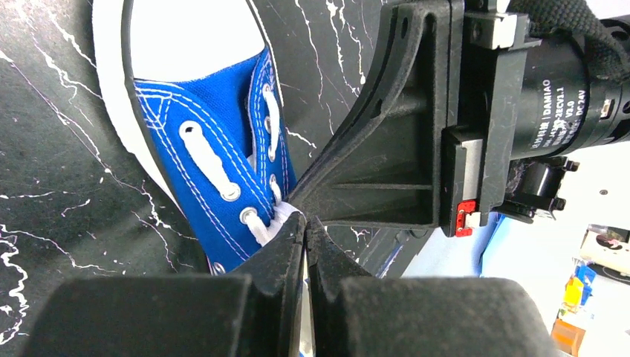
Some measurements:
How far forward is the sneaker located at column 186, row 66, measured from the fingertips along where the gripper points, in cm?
Roughly 4.2 centimeters.
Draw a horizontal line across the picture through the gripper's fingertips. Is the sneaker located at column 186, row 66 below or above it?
The sneaker located at column 186, row 66 appears above the gripper's fingertips in the picture.
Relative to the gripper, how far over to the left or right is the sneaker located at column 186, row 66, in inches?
2.0 inches left, approximately.
